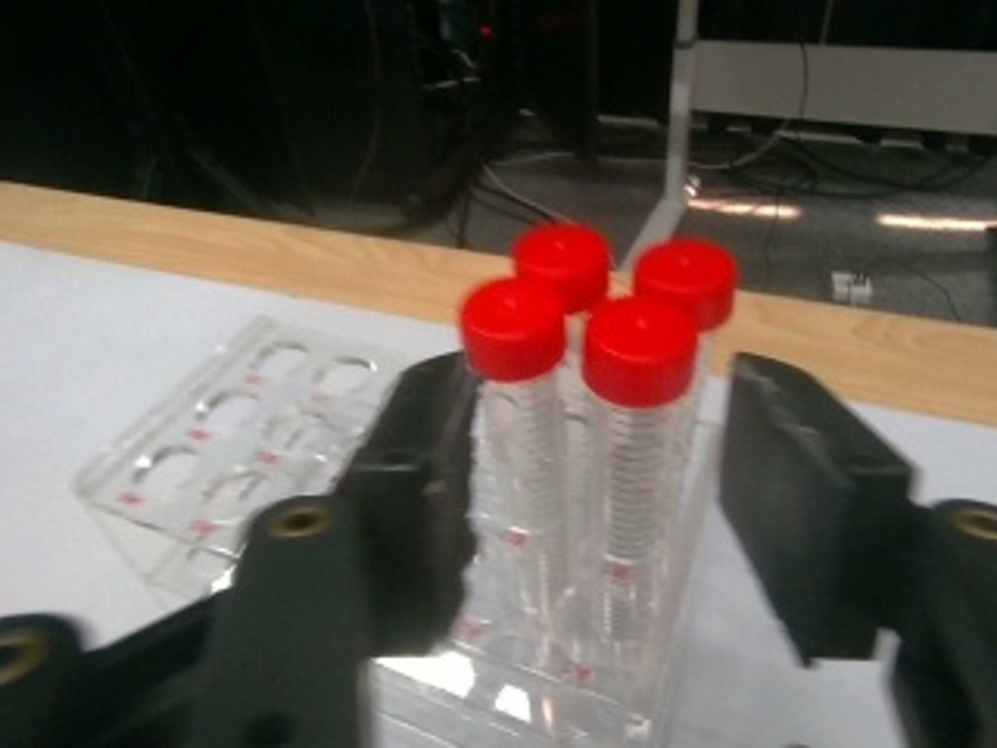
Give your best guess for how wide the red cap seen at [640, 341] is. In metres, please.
Roughly 0.019 metres.
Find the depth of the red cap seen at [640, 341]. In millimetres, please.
The depth is 120 millimetres.
